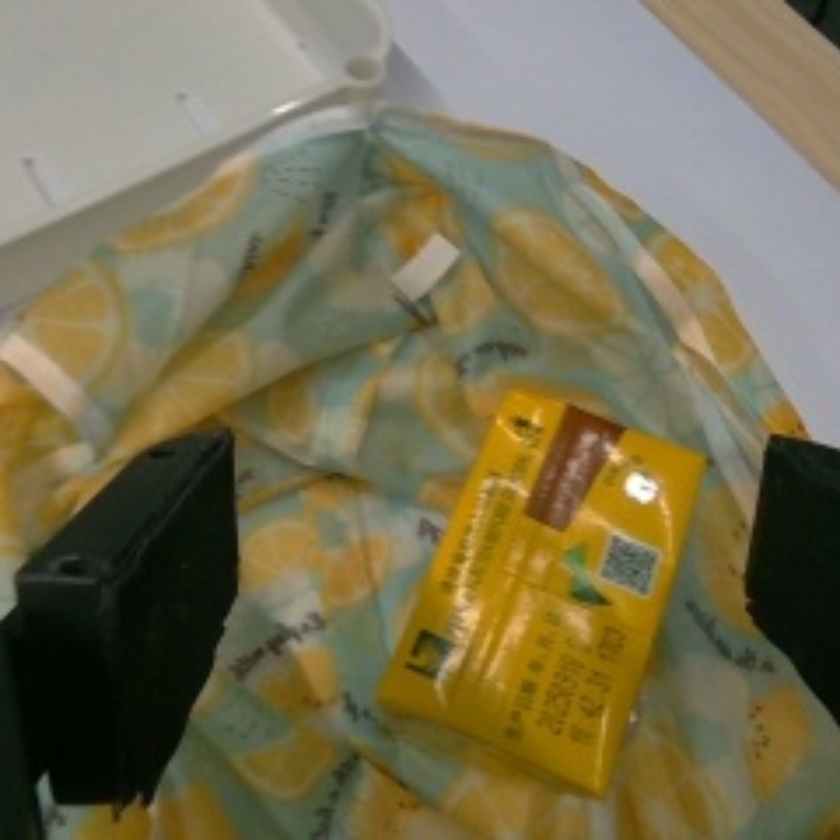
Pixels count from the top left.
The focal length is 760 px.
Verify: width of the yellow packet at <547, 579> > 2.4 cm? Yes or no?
Yes
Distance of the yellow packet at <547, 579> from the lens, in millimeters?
132 mm
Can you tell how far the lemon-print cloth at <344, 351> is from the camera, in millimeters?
236 mm
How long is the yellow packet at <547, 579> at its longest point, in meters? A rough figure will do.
0.06 m
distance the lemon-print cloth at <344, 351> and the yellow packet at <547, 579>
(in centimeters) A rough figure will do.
12 cm
